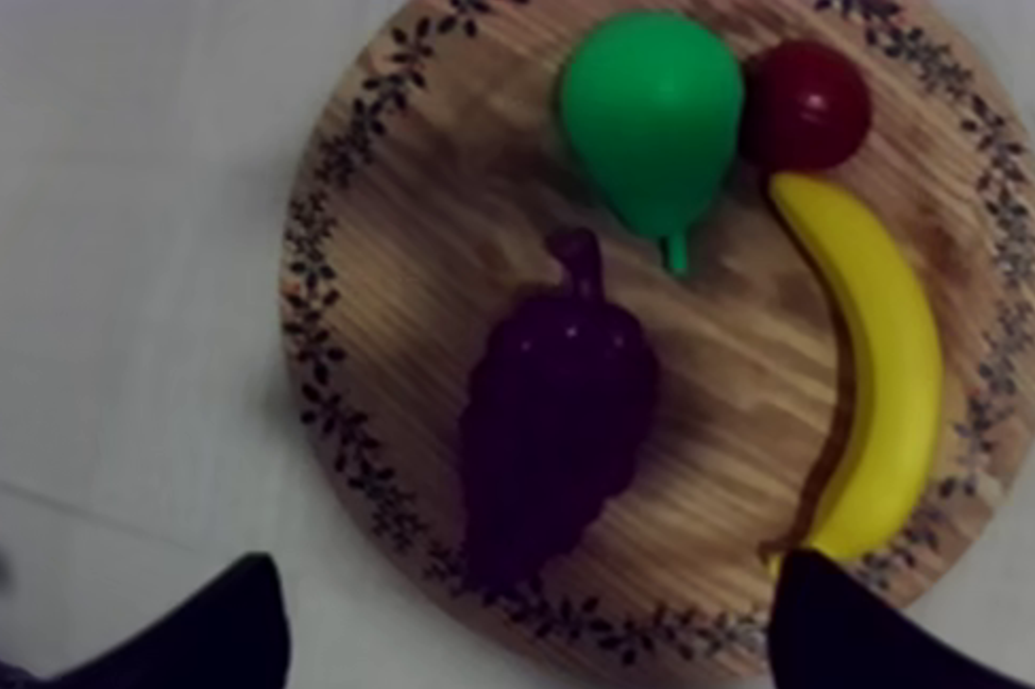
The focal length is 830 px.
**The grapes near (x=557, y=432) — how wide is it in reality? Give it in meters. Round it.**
0.06 meters

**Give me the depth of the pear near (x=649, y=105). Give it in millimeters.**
248 millimeters

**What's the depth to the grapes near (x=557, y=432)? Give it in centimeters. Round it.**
27 centimeters

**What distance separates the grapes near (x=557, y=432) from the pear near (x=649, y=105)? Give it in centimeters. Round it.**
11 centimeters

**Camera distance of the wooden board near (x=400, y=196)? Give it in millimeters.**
308 millimeters

